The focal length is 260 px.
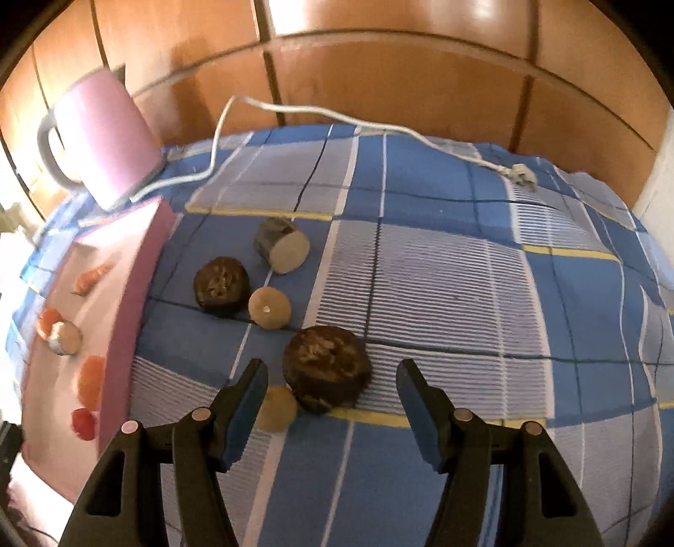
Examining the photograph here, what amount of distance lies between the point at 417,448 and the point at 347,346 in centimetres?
7.0

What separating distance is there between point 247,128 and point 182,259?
30.2cm

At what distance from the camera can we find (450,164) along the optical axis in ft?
0.734

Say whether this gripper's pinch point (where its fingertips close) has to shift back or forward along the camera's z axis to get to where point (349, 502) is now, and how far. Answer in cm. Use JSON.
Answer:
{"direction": "back", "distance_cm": 2.8}

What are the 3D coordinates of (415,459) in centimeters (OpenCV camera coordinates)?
(4.5, 8.9, 11.2)

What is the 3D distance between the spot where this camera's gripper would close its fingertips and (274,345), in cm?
4.7

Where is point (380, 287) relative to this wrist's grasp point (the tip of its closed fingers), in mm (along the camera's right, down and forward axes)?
(33, -41, 47)

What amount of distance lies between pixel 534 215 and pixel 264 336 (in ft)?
0.844

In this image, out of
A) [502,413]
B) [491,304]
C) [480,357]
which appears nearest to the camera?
[502,413]

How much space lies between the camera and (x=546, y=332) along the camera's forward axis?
0.141m

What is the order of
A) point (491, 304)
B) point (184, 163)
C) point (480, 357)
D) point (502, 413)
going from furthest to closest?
point (184, 163)
point (491, 304)
point (480, 357)
point (502, 413)

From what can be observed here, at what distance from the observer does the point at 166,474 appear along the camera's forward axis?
10.7 cm

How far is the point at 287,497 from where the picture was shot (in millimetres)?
104

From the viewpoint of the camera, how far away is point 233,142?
33.3cm

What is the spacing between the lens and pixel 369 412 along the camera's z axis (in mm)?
130

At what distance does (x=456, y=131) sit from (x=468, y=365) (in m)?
0.352

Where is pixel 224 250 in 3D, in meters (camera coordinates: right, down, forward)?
(-0.091, -0.036, 0.207)

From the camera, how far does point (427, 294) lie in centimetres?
17.1

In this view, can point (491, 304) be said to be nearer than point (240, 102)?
Yes

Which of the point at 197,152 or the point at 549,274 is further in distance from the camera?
the point at 197,152

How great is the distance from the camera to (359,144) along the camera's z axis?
276 millimetres

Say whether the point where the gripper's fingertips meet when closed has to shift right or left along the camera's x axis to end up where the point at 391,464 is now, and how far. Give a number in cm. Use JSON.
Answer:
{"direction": "right", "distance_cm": 3.1}

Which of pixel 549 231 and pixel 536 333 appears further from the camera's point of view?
pixel 549 231

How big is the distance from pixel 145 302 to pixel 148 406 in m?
0.092

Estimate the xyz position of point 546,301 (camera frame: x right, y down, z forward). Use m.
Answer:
(0.173, 0.006, 0.155)

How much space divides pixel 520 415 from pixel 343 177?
26.1cm

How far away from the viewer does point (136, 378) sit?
14.3 centimetres
